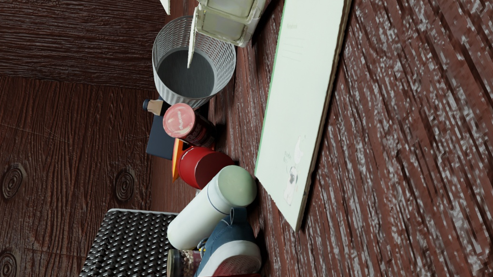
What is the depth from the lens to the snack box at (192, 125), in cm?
91.8
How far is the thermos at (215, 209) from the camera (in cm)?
72.0
